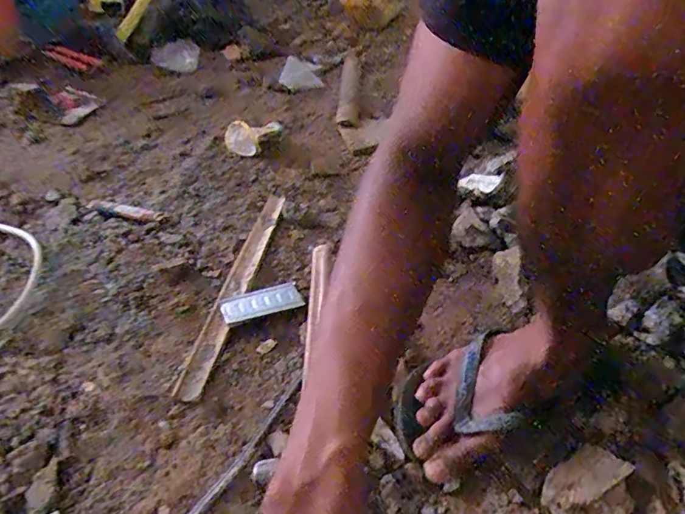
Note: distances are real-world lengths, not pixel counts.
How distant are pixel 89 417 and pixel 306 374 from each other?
22.5 cm

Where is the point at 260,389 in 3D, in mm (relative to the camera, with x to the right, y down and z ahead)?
(-90, 145, 531)

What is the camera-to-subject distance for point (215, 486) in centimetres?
44.9

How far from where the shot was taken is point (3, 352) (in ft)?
1.76

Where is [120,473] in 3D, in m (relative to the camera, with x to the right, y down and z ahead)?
(-0.211, 0.206, 0.461)

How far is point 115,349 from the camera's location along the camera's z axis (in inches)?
22.11

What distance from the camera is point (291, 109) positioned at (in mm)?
1009

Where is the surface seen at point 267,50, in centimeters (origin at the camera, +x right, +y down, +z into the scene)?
(-16.4, -45.4, 106.6)

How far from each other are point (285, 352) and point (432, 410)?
0.18 metres

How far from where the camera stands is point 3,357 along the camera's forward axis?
53.1 cm

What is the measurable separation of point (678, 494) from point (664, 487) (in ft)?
0.04

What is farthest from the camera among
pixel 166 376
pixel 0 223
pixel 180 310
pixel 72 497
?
pixel 0 223

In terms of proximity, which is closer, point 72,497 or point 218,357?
point 72,497

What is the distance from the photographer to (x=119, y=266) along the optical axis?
63.8 centimetres

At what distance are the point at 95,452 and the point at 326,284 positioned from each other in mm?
298

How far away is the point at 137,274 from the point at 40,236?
0.16 m

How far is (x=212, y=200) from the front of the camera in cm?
76.8

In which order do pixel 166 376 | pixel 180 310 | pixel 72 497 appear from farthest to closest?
pixel 180 310 > pixel 166 376 > pixel 72 497

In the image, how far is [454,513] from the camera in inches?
17.44

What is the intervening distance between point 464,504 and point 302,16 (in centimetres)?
106.0

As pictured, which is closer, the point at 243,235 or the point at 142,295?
the point at 142,295

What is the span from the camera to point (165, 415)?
0.51 m

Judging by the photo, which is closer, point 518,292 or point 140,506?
point 140,506
